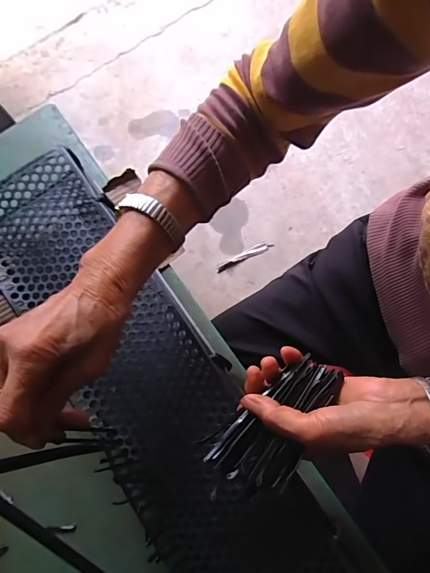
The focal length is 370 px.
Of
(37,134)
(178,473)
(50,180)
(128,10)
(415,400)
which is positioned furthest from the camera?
(128,10)

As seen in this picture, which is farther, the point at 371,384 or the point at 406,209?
the point at 406,209

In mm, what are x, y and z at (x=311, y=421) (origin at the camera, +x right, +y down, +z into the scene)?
(76, 107, 263)

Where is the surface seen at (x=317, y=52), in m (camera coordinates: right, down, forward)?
(0.076, -0.151, 0.284)

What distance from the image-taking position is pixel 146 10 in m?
1.72

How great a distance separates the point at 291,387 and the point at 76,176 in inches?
13.52

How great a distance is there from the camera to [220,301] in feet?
3.71

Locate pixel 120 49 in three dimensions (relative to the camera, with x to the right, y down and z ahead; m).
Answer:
(-0.293, -0.798, 1.647)

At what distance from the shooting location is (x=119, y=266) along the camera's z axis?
0.32m

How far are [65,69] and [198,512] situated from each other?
1.72 metres

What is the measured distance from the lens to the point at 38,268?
465 mm

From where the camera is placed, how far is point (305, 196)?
1230mm

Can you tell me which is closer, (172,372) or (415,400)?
(415,400)

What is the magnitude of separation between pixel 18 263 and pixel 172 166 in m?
0.23

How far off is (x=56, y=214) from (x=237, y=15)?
1.46 m

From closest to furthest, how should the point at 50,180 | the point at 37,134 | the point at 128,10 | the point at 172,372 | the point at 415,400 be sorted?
the point at 415,400
the point at 172,372
the point at 50,180
the point at 37,134
the point at 128,10

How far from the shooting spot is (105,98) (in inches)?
62.88

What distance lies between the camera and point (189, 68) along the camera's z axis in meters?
1.57

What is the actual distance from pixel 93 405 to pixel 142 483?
0.311 feet

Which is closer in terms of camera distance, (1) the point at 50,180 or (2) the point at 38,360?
(2) the point at 38,360

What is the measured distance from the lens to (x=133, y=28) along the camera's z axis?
1668 millimetres

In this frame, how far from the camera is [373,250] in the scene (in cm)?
44.9

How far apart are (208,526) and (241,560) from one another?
4.3 cm
